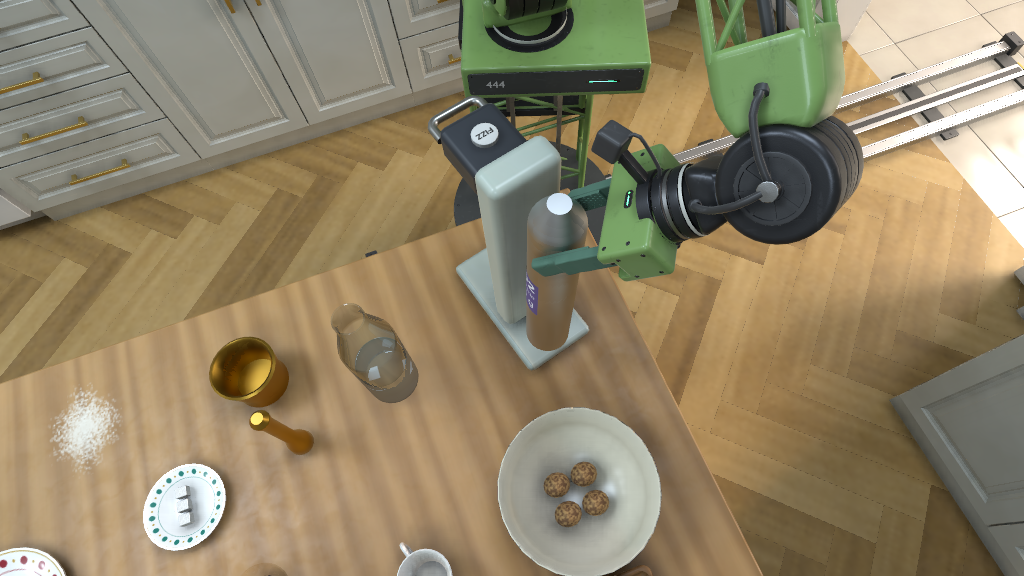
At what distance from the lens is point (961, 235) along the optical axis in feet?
6.752

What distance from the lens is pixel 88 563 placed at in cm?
87.7

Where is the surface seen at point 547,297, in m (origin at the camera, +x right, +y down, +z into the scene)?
(0.040, 0.011, 0.687)

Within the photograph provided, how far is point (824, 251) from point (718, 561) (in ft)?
4.988

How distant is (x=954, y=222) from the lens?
2080 millimetres

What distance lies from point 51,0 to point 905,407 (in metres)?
2.590

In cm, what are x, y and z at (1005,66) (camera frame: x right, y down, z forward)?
(189.5, -85.0, 233.9)

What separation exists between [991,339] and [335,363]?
6.577ft

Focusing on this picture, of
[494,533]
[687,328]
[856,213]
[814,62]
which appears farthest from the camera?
[856,213]

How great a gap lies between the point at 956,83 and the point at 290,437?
8.800ft

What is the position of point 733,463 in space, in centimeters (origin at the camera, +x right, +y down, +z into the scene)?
(64.7, 51.3, 178.0)

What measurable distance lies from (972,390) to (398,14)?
6.361 feet

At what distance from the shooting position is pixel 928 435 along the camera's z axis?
1679 millimetres

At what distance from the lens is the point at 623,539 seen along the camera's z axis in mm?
827

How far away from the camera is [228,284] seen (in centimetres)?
210.0

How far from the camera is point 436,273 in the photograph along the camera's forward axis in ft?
3.445

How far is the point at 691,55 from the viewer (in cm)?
244.7

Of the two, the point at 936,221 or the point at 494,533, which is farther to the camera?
the point at 936,221

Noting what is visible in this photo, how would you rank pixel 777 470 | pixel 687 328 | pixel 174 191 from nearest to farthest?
pixel 777 470, pixel 687 328, pixel 174 191

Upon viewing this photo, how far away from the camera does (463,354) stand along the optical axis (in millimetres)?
986

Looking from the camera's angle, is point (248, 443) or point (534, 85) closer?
point (248, 443)

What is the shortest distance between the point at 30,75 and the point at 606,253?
76.99 inches

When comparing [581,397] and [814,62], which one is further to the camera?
[581,397]
